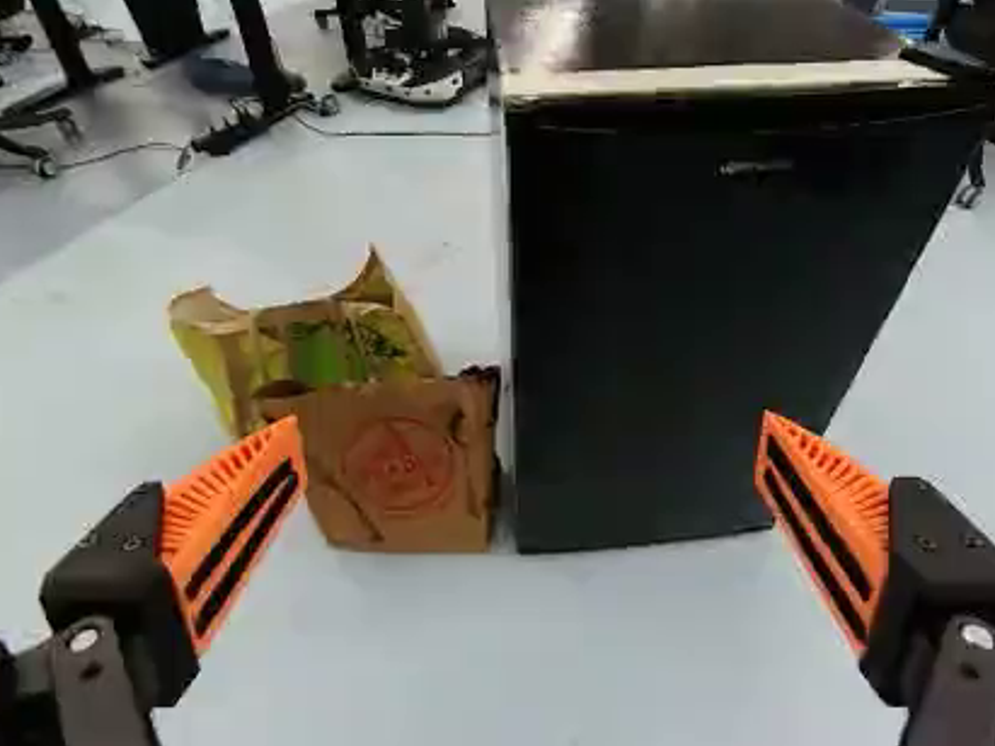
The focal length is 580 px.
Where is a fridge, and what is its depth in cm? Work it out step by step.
Position in the image: (720, 282)
Endpoints: (508, 269), (917, 261)
Size in pixels = √((917 - 508)² + (269 - 261)²) = 409 px
Physical size ≈ 45.2 cm
Distance from the camera = focal length · physical size / size in pixels = 580 · 45.2 / 409 = 64.1 cm
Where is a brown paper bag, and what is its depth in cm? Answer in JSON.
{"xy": [393, 456], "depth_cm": 92.3}
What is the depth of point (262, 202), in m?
1.88
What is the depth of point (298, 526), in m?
1.03
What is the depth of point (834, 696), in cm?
82.4
